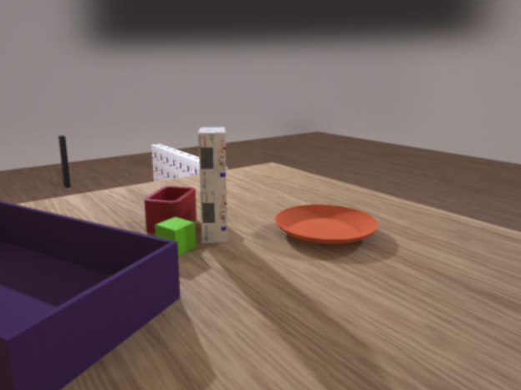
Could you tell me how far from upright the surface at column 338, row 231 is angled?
90°
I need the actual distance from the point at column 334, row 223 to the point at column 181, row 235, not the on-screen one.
23.5 centimeters
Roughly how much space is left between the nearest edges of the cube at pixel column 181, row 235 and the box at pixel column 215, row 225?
1.6 centimeters
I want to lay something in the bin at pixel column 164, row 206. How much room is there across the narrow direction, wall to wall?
4.3 centimeters
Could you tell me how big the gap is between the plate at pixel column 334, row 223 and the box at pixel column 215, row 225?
6.9 centimeters
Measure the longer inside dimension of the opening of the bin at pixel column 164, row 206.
6.7 centimeters
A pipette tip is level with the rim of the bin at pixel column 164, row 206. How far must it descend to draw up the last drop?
4.3 centimeters
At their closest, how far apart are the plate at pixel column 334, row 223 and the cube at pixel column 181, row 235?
11.6 centimeters
